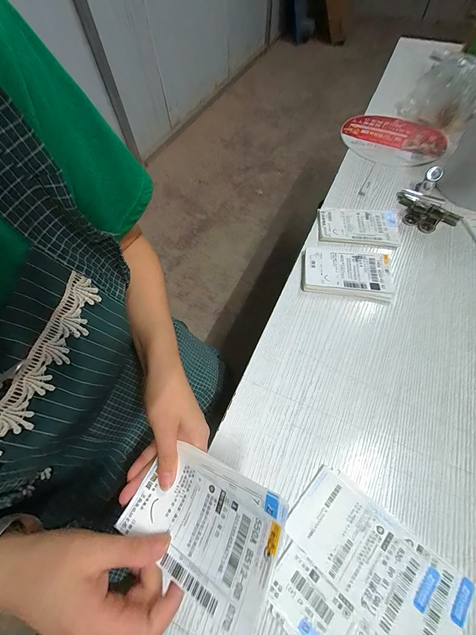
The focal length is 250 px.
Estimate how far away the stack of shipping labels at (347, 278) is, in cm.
40.9
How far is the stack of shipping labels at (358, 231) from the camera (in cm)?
45.6
